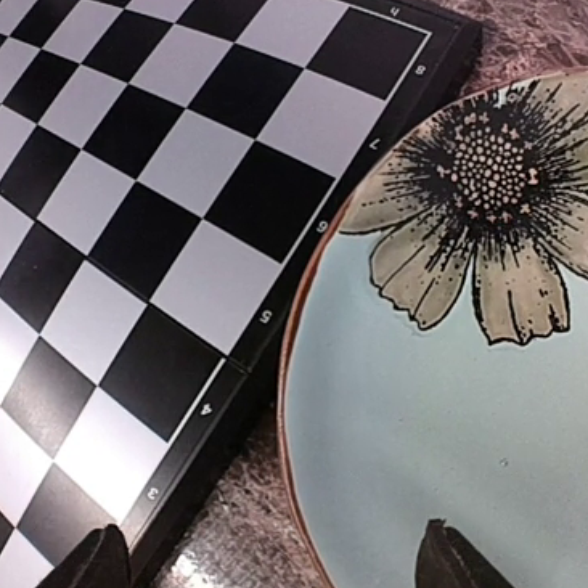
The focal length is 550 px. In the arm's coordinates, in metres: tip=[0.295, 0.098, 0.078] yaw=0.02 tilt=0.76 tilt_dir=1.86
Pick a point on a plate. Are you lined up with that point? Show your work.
Plate: at (540, 351)
Where the gripper would land, going straight down: (319, 520)
Gap right in the image ≈ 0.064 m
Gap up in the image ≈ 0.044 m
Image right, in the arm's axes = (cos(yaw), sin(yaw)) = (cos(0.02), sin(0.02)) = (1.000, 0.020)
Image up, in the arm's axes = (-sin(yaw), cos(yaw)) = (-0.020, 1.000)
Move = gap right × image right + gap up × image up = 0.064 × (1.000, 0.020) + 0.044 × (-0.020, 1.000) = (0.063, 0.045) m
New position = tip + move = (0.295, 0.098) + (0.063, 0.045) = (0.358, 0.143) m
Distance to move = √(0.063² + 0.045²) = 0.077 m
Lined up (within 0.02 m)? 0.077 ≥ 0.02, so no
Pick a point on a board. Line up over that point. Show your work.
Board: at (84, 209)
Where the gripper would land, going straight down: (319, 520)
Gap right in the image ≈ -0.084 m
Gap up in the image ≈ 0.102 m
Image right, in the arm's axes = (cos(yaw), sin(yaw)) = (cos(0.02), sin(0.02)) = (1.000, 0.020)
Image up, in the arm's axes = (-sin(yaw), cos(yaw)) = (-0.020, 1.000)
Move = gap right × image right + gap up × image up = -0.084 × (1.000, 0.020) + 0.102 × (-0.020, 1.000) = (-0.086, 0.100) m
New position = tip + move = (0.295, 0.098) + (-0.086, 0.100) = (0.209, 0.198) m
Distance to move = √((-0.086)² + 0.100²) = 0.132 m
Lined up before the move (within 0.02 m)? 0.132 ≥ 0.02, so no
